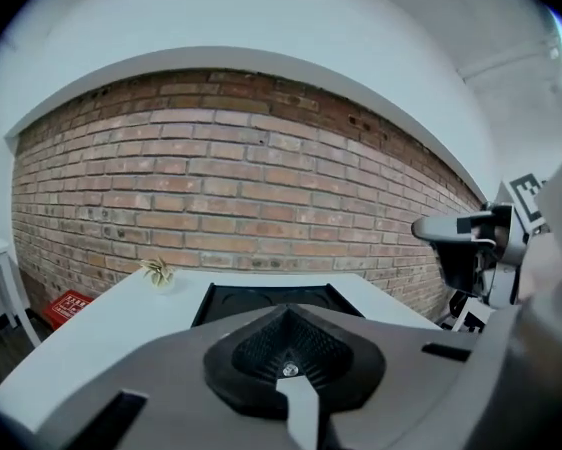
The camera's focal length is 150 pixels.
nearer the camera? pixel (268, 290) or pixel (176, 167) pixel (268, 290)
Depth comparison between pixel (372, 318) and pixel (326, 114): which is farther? pixel (326, 114)
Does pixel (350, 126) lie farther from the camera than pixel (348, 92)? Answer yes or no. yes
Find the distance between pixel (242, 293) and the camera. about 0.254 m
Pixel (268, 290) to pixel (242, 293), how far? about 0.050 m
